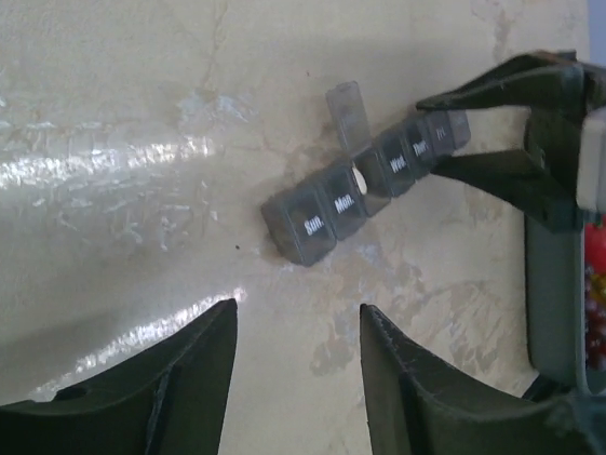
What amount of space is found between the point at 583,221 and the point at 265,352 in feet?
0.629

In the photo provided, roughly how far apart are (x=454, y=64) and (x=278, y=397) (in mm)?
304

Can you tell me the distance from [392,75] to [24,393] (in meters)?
0.286

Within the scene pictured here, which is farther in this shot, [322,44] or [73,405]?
[322,44]

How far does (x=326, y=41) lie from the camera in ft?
0.875

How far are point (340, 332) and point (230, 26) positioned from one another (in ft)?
0.629

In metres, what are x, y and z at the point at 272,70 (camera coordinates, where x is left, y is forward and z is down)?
(0.017, 0.240, -0.088)

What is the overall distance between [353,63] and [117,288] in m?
0.202

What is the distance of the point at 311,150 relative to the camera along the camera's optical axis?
0.848 feet

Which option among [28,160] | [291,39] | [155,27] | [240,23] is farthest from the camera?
[291,39]

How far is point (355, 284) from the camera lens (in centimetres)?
28.3

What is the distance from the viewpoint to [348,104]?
249mm

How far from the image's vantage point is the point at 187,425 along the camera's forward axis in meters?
0.089

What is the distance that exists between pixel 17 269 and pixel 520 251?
17.77 inches

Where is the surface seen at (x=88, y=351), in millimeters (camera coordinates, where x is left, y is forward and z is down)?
(91, 179, 53)

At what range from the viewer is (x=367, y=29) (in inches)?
11.45

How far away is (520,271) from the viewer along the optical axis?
0.452 meters

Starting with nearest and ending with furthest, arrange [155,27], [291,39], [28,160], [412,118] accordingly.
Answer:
[28,160] < [155,27] < [291,39] < [412,118]

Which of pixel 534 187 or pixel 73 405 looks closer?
pixel 73 405

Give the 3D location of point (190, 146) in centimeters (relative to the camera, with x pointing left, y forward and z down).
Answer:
(5.5, 20.9, -3.9)

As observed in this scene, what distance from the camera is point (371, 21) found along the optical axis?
11.55 inches

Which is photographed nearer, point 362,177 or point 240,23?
point 240,23

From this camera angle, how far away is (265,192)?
0.237 meters
